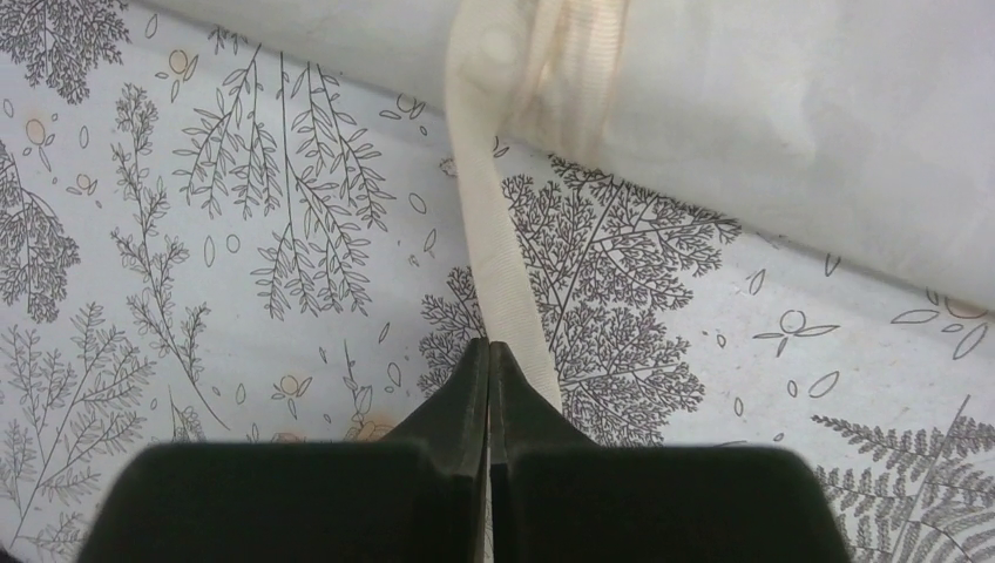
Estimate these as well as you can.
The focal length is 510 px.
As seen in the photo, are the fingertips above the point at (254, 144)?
no

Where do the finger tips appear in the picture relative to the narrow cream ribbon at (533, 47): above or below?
below

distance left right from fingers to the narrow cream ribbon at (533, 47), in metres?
0.010 right

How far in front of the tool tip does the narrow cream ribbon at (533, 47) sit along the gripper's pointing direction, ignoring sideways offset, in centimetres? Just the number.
4.2

